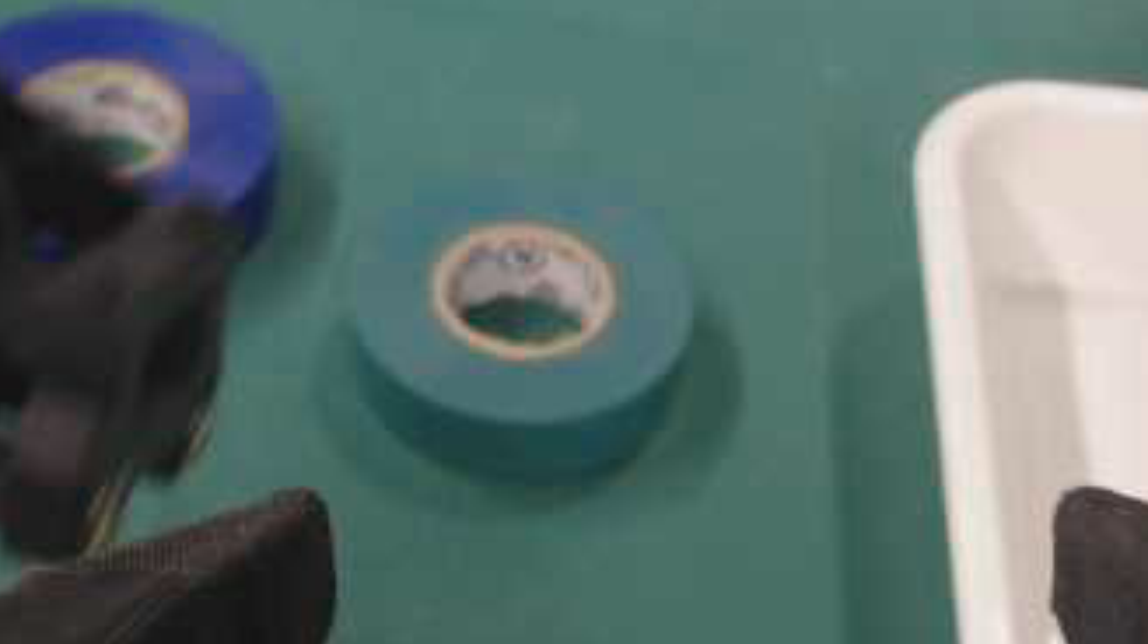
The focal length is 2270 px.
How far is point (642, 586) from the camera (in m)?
0.441
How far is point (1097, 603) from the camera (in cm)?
15.4
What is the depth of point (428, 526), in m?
0.442
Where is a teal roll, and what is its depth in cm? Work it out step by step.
Pixel: (519, 309)
Edge pixels: (358, 330), (691, 330)
Apparent size = 691 - 358 = 333 px
True size ≈ 6.7 cm
Depth = focal length · true size / apparent size = 2270 · 6.7 / 333 = 45.7 cm
